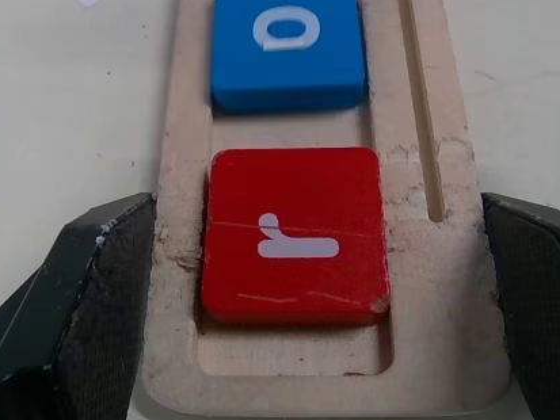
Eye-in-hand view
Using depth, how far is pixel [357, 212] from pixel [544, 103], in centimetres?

~5.3 centimeters

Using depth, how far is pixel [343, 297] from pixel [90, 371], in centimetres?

~4.0 centimeters

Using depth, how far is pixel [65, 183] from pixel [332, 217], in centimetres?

~5.9 centimeters

